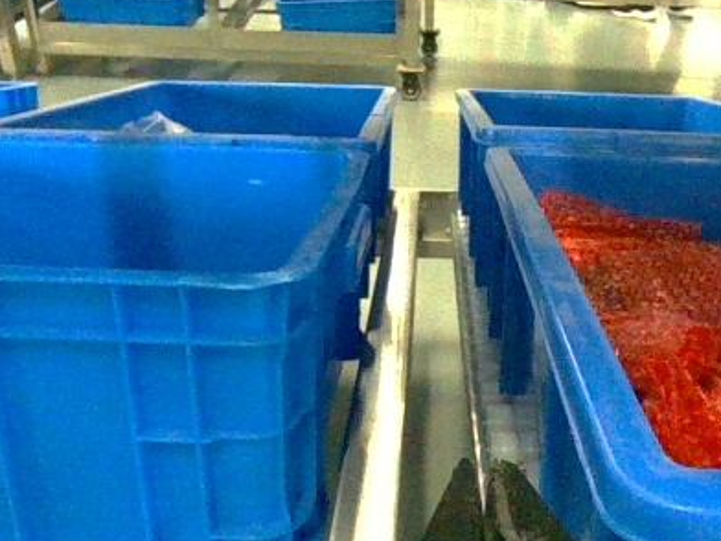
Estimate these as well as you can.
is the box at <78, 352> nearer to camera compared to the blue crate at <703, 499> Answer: no
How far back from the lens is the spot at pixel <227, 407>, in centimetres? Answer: ~32.7cm
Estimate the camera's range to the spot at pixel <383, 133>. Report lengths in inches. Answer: ~28.1in
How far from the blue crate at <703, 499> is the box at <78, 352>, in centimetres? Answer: ~25.4cm
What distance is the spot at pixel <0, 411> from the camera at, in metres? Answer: ~0.333m
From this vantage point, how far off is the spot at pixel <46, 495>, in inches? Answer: ~13.8in
